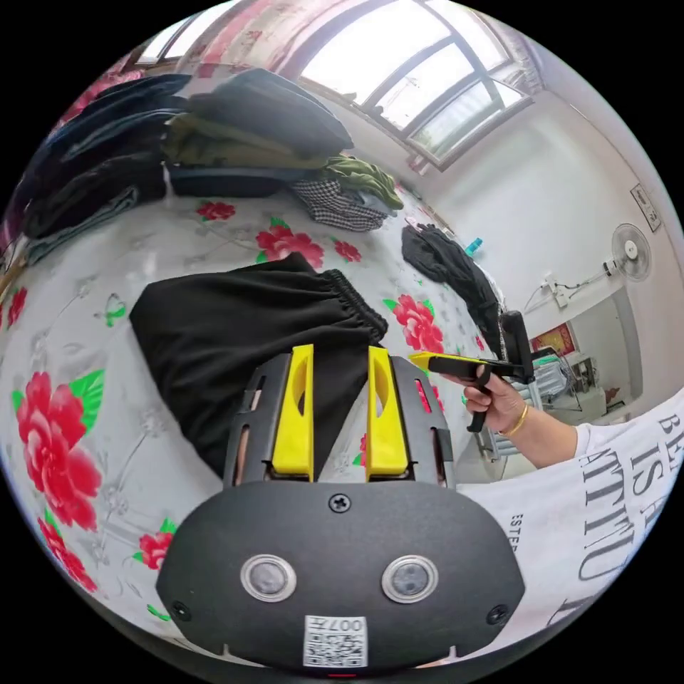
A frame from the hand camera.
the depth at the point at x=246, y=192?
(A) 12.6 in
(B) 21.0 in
(A)
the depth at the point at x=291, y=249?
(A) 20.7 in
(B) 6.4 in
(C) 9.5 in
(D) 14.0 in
(D)
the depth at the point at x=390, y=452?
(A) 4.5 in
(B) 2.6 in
(B)
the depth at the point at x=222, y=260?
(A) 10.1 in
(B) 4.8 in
(A)
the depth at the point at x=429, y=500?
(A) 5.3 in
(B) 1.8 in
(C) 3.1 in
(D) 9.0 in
(B)
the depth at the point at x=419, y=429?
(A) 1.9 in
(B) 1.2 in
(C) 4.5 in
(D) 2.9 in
(D)
